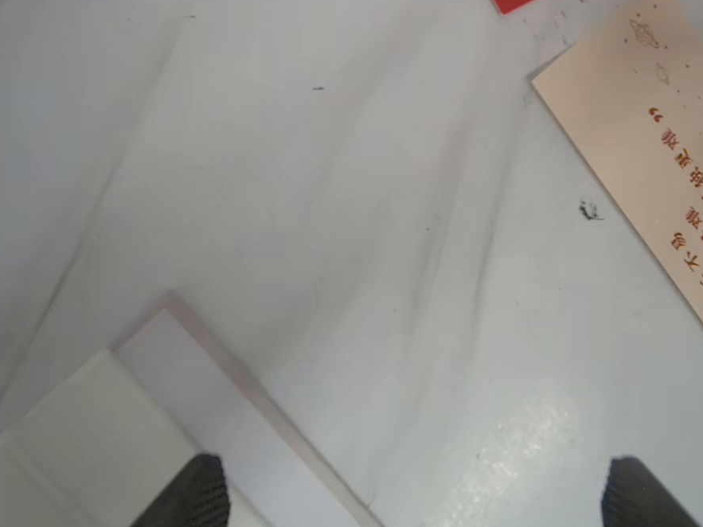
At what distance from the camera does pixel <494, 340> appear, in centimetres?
around 19.3 cm
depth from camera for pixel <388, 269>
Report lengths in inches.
around 7.4 in
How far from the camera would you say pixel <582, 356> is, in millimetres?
around 198 mm
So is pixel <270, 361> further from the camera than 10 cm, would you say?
yes
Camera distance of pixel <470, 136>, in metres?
around 0.196 m
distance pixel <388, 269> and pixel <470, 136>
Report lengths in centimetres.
around 5.7 cm
